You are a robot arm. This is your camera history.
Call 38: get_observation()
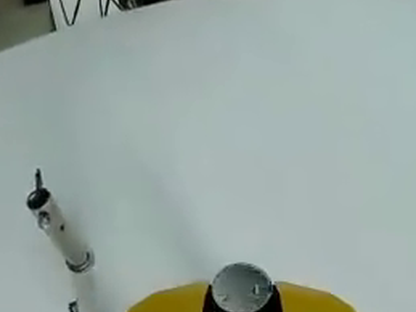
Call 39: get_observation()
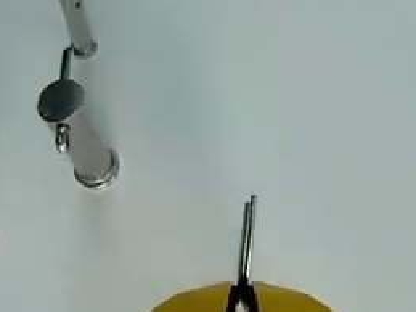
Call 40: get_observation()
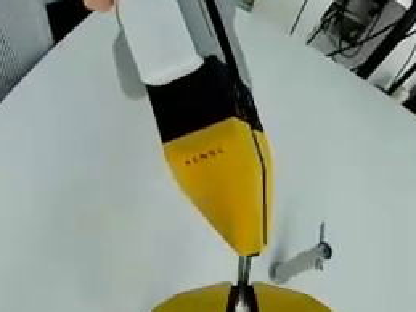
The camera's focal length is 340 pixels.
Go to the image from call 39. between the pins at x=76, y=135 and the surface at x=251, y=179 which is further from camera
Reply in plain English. Between the pins at x=76, y=135 and the surface at x=251, y=179, the greater distance from the camera belongs to the surface at x=251, y=179.
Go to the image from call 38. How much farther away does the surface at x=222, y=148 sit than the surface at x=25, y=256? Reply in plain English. Along the optical axis, the surface at x=222, y=148 is offset behind the surface at x=25, y=256 by 64 mm.
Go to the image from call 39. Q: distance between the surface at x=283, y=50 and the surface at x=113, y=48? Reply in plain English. A straight line from the surface at x=283, y=50 to the surface at x=113, y=48 would be 116 mm long.
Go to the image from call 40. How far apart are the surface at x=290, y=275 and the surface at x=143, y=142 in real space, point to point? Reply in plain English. The 3D distance between the surface at x=290, y=275 and the surface at x=143, y=142 comes to 161 mm.
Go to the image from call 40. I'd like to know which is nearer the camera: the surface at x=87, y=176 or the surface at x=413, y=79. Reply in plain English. Between the surface at x=87, y=176 and the surface at x=413, y=79, the one that comes first in depth is the surface at x=87, y=176.
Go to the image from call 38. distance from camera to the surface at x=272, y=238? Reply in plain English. The distance from the camera to the surface at x=272, y=238 is 201 mm.
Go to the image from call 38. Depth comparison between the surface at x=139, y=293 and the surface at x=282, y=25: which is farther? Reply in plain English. For the surface at x=139, y=293 versus the surface at x=282, y=25, the deeper object is the surface at x=282, y=25.
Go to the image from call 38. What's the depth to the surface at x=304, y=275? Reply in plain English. The camera is separated from the surface at x=304, y=275 by 182 mm.
